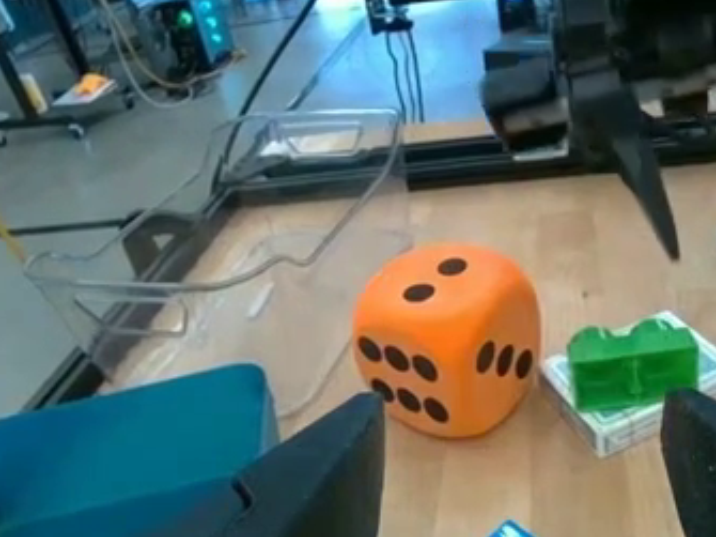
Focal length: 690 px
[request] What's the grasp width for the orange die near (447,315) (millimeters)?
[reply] Probably around 103 mm.
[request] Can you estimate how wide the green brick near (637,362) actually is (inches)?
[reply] I'd say 1.5 in.
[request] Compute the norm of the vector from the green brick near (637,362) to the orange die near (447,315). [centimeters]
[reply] It comes to 9.8 cm.
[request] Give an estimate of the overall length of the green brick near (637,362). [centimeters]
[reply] It measures roughly 6.3 cm.
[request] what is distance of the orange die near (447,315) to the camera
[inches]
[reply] It's roughly 13.6 in from the lens.
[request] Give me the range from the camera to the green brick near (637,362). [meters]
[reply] Looks like 0.348 m.
